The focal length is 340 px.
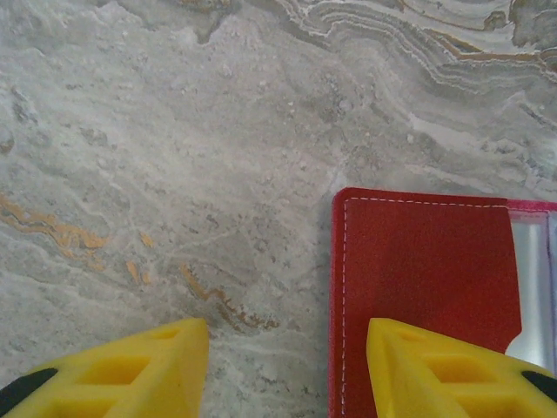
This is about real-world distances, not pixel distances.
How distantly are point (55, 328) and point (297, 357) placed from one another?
68mm

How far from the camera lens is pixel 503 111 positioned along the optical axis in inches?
4.68

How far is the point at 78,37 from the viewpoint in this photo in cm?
9.9

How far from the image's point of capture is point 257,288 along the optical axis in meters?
0.101

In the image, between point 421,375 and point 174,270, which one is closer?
point 421,375

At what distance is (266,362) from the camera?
0.327 ft

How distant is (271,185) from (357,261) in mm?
34

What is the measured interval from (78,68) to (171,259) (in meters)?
0.062

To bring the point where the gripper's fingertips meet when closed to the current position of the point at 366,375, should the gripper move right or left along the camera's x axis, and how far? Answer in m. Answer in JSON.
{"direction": "right", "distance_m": 0.023}

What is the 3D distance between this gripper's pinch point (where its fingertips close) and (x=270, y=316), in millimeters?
10

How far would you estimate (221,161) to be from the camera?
103 millimetres

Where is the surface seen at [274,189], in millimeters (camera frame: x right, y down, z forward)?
(-2, -6, 104)

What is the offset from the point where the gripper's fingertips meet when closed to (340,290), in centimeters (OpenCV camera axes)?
(1.6, -1.2, 0.6)

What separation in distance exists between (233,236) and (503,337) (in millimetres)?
90

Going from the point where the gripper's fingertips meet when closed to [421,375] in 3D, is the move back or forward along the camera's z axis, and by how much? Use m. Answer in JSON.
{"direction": "back", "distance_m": 0.032}

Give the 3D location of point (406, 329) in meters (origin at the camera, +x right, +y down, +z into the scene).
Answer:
(0.029, 0.029, 0.081)

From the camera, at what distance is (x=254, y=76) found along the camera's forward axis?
0.106m

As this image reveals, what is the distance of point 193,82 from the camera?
0.103 metres

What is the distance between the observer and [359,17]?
0.114m

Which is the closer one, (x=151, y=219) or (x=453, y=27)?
(x=151, y=219)

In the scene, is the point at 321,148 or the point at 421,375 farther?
the point at 321,148

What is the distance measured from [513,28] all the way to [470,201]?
0.227 feet

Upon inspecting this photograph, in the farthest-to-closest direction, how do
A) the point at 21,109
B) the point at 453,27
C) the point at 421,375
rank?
the point at 453,27, the point at 21,109, the point at 421,375

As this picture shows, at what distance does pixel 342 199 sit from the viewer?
0.102m

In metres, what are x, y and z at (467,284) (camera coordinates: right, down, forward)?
(0.057, 0.023, 0.105)

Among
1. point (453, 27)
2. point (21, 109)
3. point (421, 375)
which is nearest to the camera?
point (421, 375)

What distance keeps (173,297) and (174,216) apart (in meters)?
0.023
